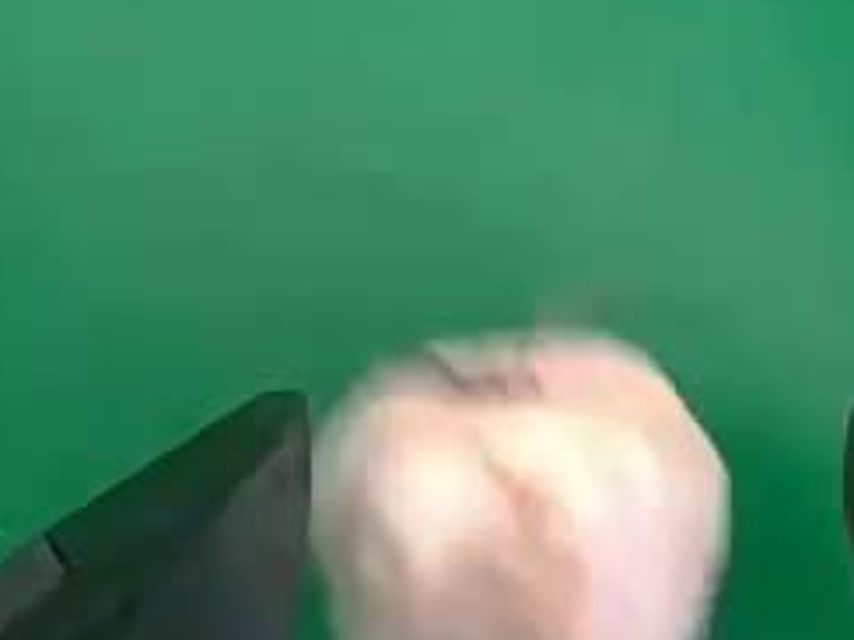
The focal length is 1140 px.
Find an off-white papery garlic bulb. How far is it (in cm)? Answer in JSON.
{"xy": [523, 480], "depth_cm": 11.7}
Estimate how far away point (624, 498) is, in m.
0.117
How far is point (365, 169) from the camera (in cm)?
15.4
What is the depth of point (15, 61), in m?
0.157
